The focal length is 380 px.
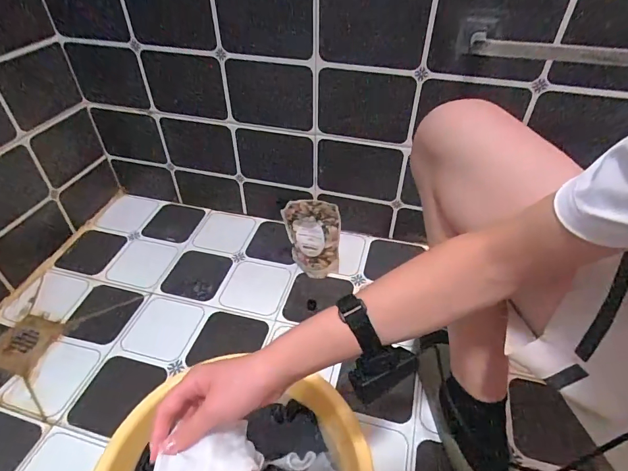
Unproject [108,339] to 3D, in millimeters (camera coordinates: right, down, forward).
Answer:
(-430, 218, 799)

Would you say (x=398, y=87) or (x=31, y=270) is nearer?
(x=398, y=87)

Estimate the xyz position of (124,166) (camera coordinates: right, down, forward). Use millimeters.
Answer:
(-518, -190, 1047)

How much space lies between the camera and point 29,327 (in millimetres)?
820

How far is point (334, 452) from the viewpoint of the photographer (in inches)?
21.97

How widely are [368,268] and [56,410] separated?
720mm

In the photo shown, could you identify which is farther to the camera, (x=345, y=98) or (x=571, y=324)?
(x=345, y=98)

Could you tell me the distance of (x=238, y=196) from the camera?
40.43 inches

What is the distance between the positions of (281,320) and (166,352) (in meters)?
0.234

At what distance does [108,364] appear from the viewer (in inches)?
29.59

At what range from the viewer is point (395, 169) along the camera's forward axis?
32.98 inches

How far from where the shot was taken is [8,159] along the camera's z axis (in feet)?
2.689

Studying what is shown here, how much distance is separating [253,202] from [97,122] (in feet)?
1.445

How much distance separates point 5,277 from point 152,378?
1.431 ft

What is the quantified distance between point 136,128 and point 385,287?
2.745 feet

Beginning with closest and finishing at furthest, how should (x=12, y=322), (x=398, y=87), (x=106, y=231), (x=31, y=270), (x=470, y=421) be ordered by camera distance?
(x=470, y=421) → (x=398, y=87) → (x=12, y=322) → (x=31, y=270) → (x=106, y=231)

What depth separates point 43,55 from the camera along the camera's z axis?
82.3 centimetres

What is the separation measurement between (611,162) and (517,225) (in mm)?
103

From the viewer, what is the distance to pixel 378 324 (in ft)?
1.262

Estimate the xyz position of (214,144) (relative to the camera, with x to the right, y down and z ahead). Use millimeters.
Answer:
(-242, -221, 927)

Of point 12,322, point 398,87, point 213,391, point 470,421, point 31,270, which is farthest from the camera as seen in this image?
point 31,270

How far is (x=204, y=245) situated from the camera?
38.39 inches

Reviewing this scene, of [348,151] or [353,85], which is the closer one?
[353,85]
